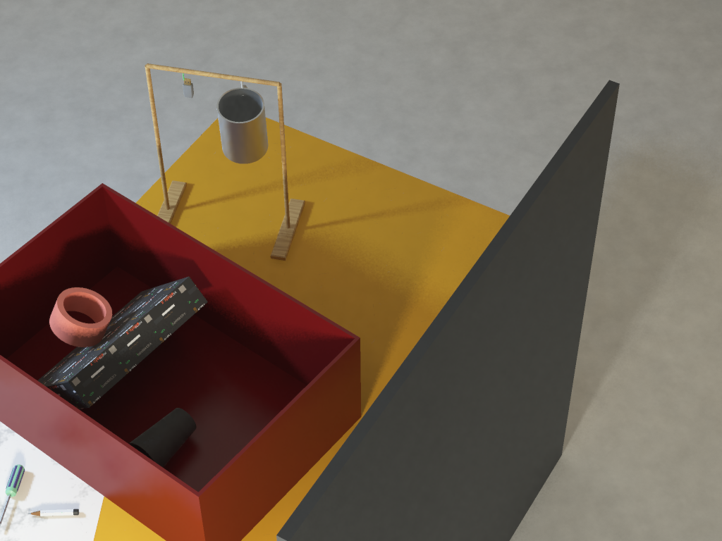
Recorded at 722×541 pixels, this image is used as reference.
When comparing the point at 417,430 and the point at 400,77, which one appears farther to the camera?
the point at 400,77

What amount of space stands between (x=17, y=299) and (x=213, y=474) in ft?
1.589

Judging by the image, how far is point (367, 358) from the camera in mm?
2794

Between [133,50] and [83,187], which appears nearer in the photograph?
[83,187]

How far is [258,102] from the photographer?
276.3cm

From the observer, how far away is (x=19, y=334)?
9.162 feet

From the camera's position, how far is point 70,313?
2.866 meters

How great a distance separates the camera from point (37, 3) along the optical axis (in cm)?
463.9

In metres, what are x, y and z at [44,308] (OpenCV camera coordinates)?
(-0.585, 0.071, 2.817)

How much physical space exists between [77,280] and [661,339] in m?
1.547

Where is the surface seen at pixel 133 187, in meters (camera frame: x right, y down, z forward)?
(-0.611, -0.223, 4.102)

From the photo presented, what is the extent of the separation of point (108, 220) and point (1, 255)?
1.180 metres

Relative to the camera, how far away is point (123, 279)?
2.924 metres

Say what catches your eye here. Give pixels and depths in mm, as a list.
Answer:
- box (124,342): 2604 mm

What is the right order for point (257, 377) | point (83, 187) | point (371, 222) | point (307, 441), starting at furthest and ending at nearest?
point (83, 187) > point (371, 222) > point (257, 377) > point (307, 441)

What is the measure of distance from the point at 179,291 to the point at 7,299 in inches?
12.30

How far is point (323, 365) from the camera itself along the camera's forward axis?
8.742ft

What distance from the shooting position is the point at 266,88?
14.337 feet
